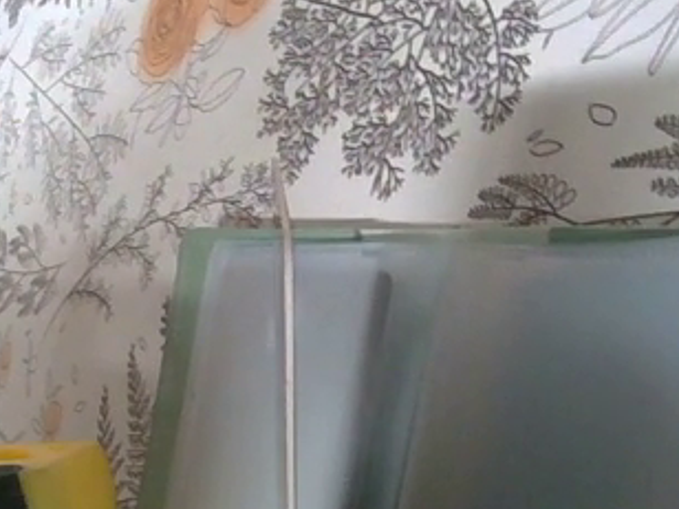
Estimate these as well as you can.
**Question:** How much distance separates the camera from the spot at pixel (x=45, y=78) (meters)? Reply in plain English.
**Answer:** Roughly 0.346 metres from the viewpoint.

**Question:** Tell me the distance from the viewpoint to the spot at pixel (x=14, y=459). Measure in meters. Reply in plain English.
**Answer:** Around 0.151 metres.

**Question:** What is the depth value of the spot at pixel (x=494, y=150) (meters)? Reply in plain English.
**Answer:** The spot at pixel (x=494, y=150) sits about 0.151 metres away.

**Question:** How much distance lies between the spot at pixel (x=67, y=298) and the spot at pixel (x=444, y=448), point to point (meters)? Reply in plain English.
**Answer:** Roughly 0.186 metres.

**Question:** Tell me which of the spot at pixel (x=221, y=426) and the spot at pixel (x=444, y=448) sits nearer to the lens. Reply in plain English.
**Answer:** It's the spot at pixel (x=444, y=448).

**Question:** How far are the spot at pixel (x=397, y=25) and the spot at pixel (x=221, y=426) from each other (meters)? Reply in plain English.
**Answer:** approx 0.087 metres

**Question:** What's farther from the viewpoint: the spot at pixel (x=67, y=298) or the spot at pixel (x=397, y=25)? Reply in plain English.
**Answer:** The spot at pixel (x=67, y=298), I'd say.

**Question:** In three-dimensional space, how far apart are the spot at pixel (x=494, y=150) and the spot at pixel (x=45, y=78) (meters)? Reply in plain English.
**Answer:** Around 0.248 metres.

